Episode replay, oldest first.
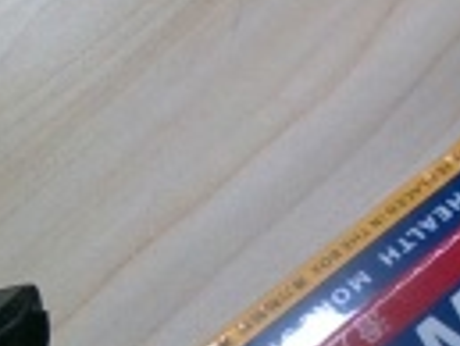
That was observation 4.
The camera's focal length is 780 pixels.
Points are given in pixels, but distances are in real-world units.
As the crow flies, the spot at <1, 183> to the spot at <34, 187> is 0.3 inches.
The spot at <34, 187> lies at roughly 6.7 inches from the camera.
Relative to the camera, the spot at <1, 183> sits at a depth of 6.7 inches.
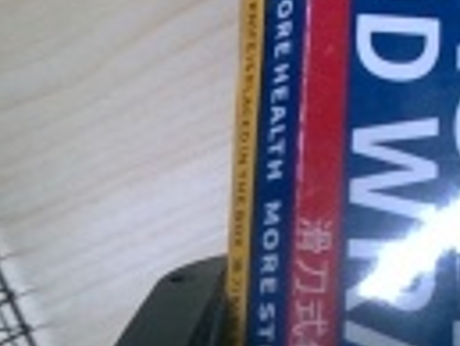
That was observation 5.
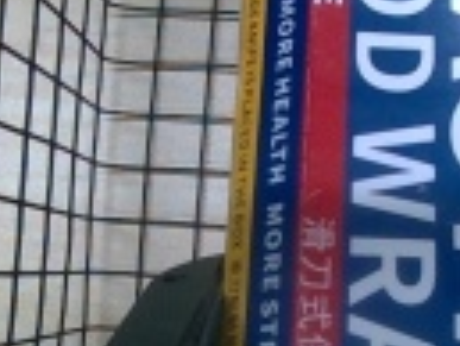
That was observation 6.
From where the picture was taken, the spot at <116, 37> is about 7.8 inches away.
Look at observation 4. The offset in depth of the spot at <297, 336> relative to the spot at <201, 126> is -3.2 inches.
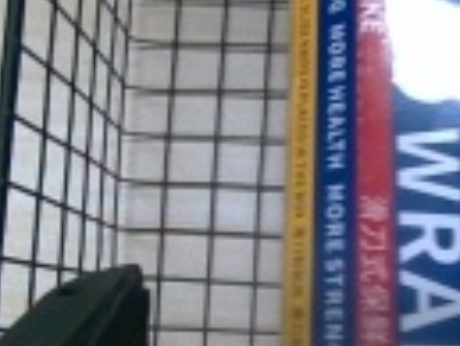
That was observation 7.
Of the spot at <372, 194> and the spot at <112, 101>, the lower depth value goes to the spot at <372, 194>.
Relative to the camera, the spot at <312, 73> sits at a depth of 4.9 inches.
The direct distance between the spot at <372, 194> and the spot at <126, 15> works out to 5.1 inches.
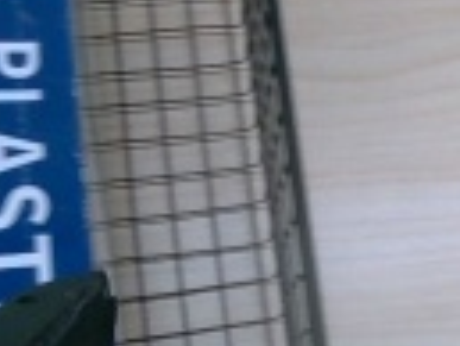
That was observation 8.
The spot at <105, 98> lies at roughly 10.8 inches from the camera.
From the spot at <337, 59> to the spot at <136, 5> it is 2.8 inches.
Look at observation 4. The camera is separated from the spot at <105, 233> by 6.4 inches.
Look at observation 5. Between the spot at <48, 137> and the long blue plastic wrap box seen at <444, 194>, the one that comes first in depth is the long blue plastic wrap box seen at <444, 194>.
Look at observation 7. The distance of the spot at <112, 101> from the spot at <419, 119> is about 4.7 inches.
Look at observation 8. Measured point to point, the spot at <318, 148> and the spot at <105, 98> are 2.9 inches apart.
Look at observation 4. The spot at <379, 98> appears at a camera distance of 6.7 inches.
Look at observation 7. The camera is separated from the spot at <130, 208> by 8.4 inches.
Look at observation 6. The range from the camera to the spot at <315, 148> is 3.2 inches.
